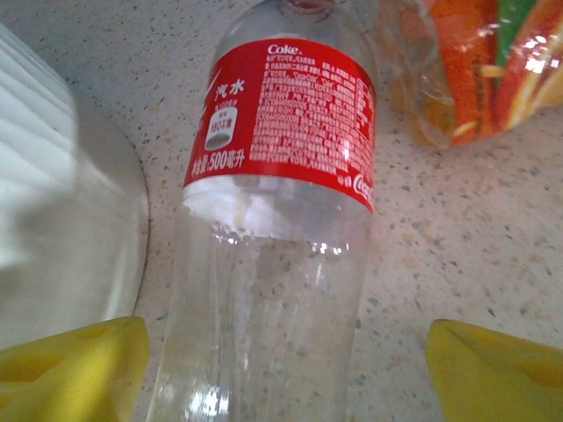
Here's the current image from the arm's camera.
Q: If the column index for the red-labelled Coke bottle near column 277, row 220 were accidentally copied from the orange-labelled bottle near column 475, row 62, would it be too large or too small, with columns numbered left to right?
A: too large
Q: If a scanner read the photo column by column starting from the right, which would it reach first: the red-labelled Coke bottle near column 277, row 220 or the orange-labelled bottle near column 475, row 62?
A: the orange-labelled bottle
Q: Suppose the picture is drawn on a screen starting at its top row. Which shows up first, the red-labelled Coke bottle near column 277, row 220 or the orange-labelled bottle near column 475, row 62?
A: the orange-labelled bottle
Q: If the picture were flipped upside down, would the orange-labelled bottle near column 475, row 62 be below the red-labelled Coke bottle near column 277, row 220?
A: yes
